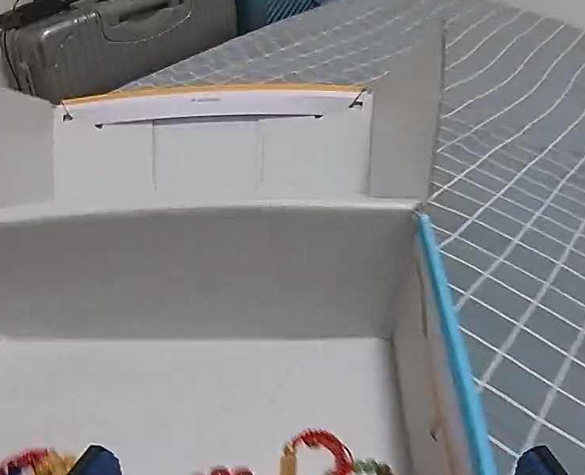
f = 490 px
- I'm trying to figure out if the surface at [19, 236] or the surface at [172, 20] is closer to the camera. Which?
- the surface at [19, 236]
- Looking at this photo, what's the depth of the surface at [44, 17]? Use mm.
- about 750 millimeters
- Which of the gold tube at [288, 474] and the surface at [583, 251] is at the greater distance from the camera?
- the surface at [583, 251]
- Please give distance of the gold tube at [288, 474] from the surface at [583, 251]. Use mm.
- about 379 millimeters
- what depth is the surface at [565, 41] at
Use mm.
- about 897 millimeters
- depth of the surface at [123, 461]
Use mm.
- about 277 millimeters
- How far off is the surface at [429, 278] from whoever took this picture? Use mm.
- about 248 millimeters
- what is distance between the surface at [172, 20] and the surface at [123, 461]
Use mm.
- about 818 millimeters
